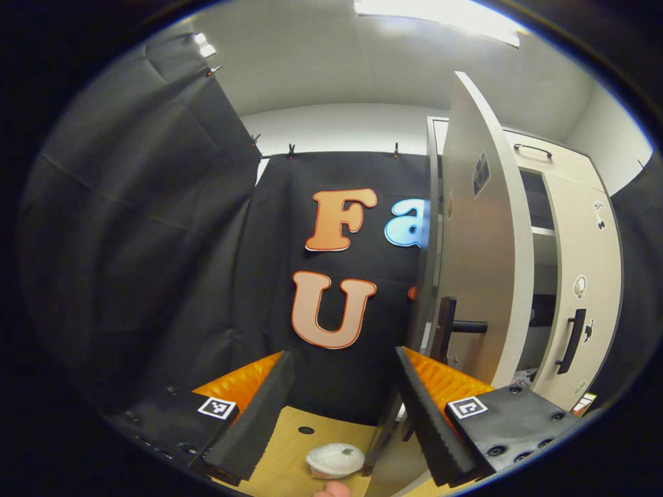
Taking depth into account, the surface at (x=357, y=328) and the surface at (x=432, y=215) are 54.1 cm apart.
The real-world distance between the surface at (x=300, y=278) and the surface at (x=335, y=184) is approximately 47.5 cm.
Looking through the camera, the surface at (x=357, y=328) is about 72.3 cm away.
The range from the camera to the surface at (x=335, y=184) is 92.5 cm.
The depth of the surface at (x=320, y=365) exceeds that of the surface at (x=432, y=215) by 38.0 cm.
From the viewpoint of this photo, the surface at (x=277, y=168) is 101.0 cm away.
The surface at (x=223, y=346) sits 67.6 cm from the camera.
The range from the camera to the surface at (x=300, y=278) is 81.3 cm.
